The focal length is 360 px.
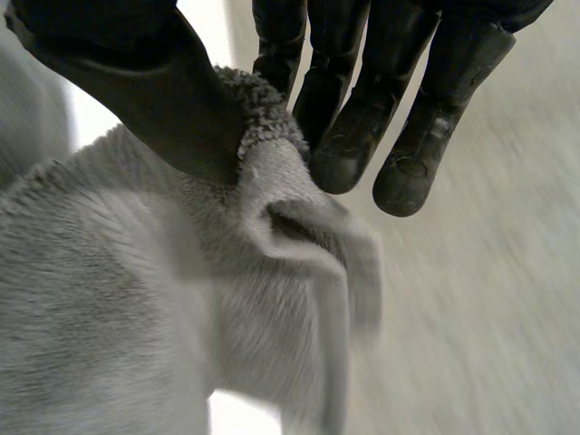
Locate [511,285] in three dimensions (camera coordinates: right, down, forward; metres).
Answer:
(0.322, 0.101, 0.507)

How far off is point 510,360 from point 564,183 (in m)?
0.261

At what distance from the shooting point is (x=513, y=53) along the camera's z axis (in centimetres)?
53.3

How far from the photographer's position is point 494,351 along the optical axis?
50.6 cm

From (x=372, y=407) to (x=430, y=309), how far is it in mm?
178

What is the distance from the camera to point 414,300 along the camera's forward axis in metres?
0.545

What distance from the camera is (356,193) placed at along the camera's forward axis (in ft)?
1.922

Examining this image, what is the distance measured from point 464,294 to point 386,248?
12.9 cm

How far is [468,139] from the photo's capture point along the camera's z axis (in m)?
0.542

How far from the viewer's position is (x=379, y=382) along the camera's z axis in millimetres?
549

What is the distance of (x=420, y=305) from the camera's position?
54.2cm

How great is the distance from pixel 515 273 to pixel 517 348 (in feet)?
0.345

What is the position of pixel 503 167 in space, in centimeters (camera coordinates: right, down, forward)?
(32.0, -7.0, 52.4)

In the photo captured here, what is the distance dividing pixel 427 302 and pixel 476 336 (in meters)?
0.081

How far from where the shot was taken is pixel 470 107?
0.545 metres

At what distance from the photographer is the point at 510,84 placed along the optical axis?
530 millimetres

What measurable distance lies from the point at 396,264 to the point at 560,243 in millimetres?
224

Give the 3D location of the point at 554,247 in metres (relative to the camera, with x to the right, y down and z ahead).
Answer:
(0.375, 0.047, 0.496)
